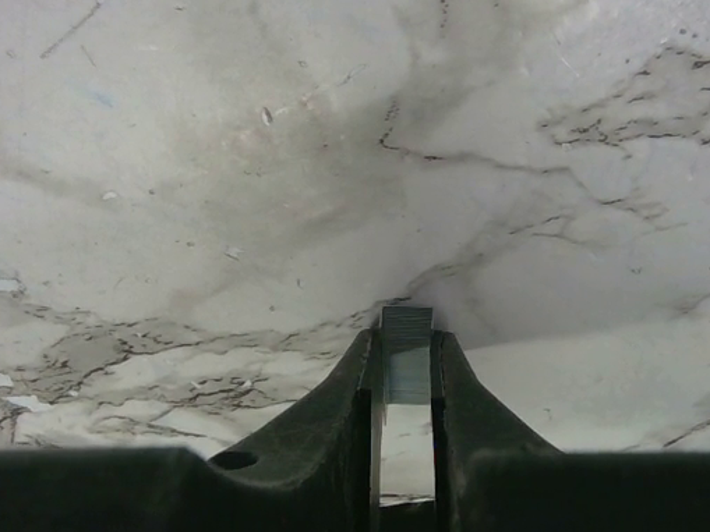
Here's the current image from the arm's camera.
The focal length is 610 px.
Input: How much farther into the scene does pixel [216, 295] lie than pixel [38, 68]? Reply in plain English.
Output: 2.8 cm, approximately.
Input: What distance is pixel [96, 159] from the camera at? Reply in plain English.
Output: The camera is 13.3 cm from pixel [96, 159].
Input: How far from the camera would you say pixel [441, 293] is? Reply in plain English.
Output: About 14.1 cm from the camera.
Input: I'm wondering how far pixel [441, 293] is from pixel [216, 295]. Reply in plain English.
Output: 5.4 cm or so.
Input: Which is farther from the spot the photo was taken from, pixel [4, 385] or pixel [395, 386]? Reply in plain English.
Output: Farther: pixel [4, 385]
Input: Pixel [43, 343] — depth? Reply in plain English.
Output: Roughly 17.0 cm.
